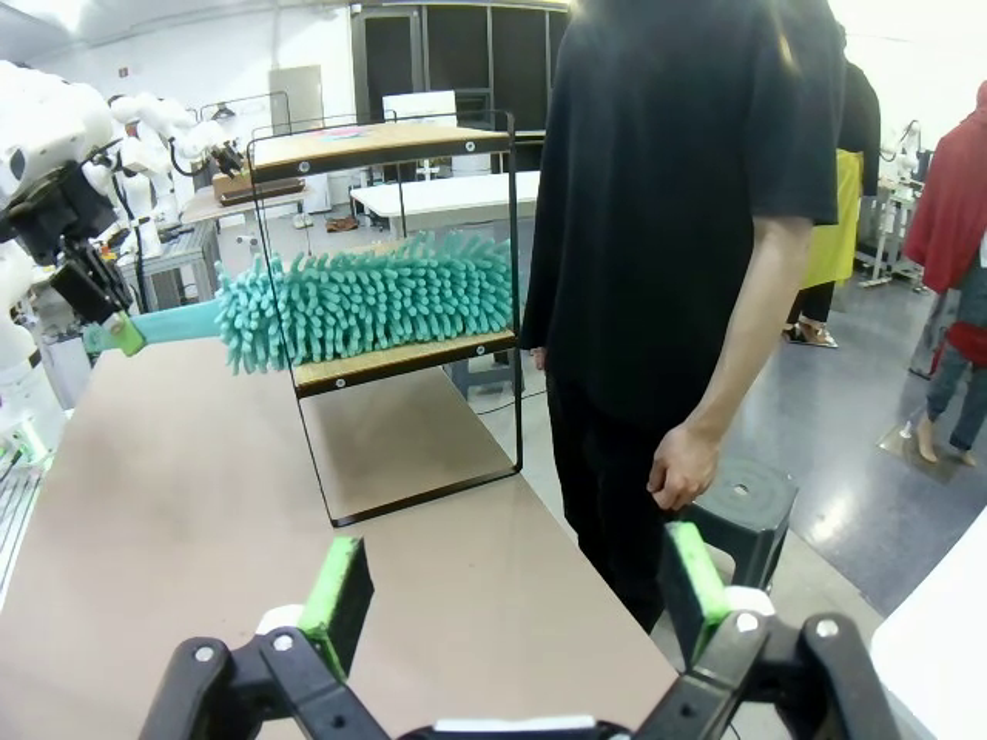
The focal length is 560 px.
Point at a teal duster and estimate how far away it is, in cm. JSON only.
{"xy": [372, 299], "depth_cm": 47.9}
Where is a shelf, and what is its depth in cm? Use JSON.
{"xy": [406, 358], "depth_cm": 47.8}
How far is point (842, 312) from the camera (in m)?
3.058
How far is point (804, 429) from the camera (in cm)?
200.4
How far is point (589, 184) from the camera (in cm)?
61.7
